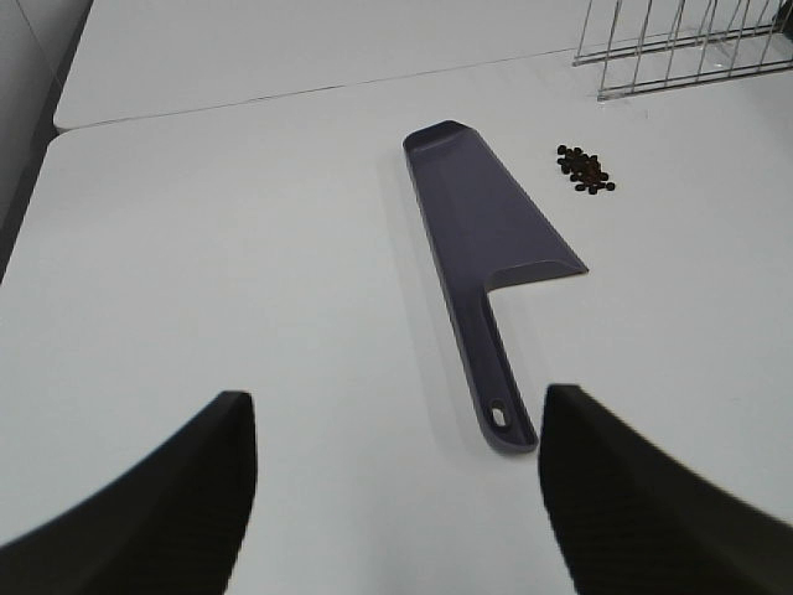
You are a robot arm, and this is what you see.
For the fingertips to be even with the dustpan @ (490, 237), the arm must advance 37.0 centimeters.
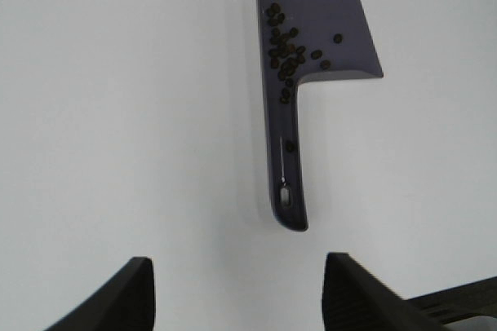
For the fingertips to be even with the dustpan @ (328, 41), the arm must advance 30.5 centimeters.
